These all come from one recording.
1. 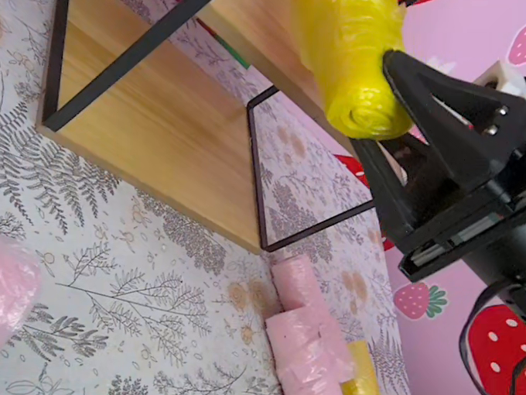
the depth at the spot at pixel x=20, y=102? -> 39.5 centimeters
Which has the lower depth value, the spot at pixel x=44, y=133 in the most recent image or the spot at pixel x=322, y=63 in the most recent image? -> The spot at pixel x=322, y=63 in the most recent image
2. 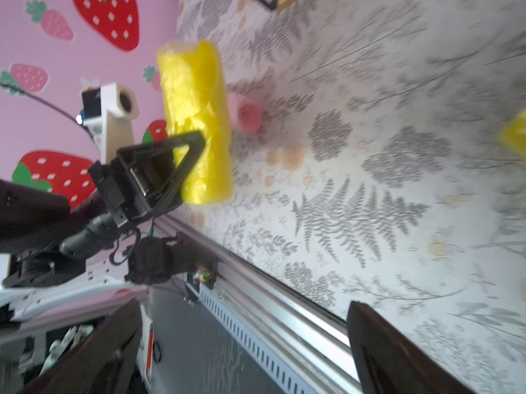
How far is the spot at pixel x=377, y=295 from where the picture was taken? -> 26.0 centimeters
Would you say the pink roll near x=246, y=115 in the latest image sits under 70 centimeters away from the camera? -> Yes
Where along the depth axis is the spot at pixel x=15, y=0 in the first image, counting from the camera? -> 43.1 centimeters
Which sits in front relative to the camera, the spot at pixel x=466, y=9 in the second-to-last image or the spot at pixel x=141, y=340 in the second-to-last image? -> The spot at pixel x=141, y=340 in the second-to-last image
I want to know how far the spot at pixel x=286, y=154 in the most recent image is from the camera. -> 34.9 centimeters
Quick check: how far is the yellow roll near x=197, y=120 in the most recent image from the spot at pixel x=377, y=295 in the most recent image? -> 25.7 centimeters
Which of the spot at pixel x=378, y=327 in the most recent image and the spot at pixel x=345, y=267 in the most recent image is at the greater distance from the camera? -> The spot at pixel x=345, y=267 in the most recent image
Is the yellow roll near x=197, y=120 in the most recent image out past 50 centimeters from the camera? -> No
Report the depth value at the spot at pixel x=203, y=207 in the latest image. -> 51.9 centimeters
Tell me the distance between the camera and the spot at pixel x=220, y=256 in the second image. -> 46.3 centimeters
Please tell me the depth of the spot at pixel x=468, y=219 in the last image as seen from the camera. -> 21.2 centimeters
